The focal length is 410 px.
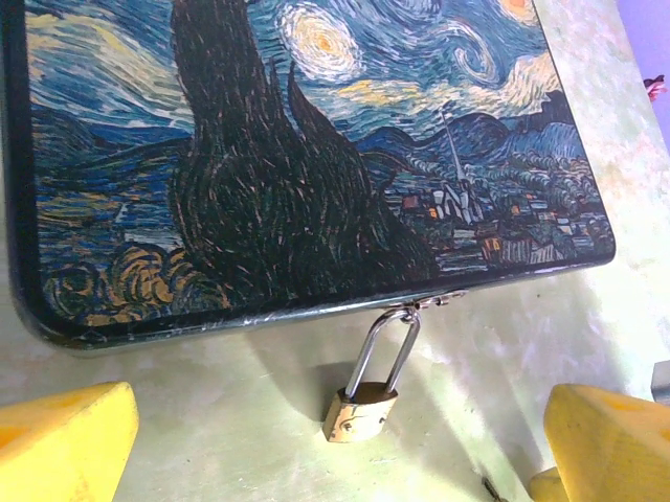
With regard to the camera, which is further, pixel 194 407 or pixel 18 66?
pixel 194 407

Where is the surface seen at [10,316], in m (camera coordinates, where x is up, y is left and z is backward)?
(-0.024, 0.116, -0.146)

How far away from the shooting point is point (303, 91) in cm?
13.0

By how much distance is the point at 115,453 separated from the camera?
8.7 cm

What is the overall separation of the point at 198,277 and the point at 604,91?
21.18 inches

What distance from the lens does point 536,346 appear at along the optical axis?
28.7cm

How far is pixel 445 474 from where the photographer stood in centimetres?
22.1

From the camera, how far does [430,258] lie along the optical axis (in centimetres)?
13.9

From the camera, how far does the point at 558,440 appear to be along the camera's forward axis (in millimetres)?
89

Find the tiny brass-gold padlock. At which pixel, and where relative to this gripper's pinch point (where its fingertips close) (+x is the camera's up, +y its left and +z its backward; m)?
(360, 411), offset (-0.041, -0.010, -0.086)

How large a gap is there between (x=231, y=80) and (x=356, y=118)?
4.3cm

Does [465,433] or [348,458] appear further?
[465,433]

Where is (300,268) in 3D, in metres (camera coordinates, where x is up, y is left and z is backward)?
(-0.005, 0.009, -0.113)

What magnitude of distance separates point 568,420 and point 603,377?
29.0 cm

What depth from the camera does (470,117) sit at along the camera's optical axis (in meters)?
0.17

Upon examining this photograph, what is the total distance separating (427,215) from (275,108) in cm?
6.2

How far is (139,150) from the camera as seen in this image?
0.10 meters

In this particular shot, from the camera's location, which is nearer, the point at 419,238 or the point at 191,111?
the point at 191,111
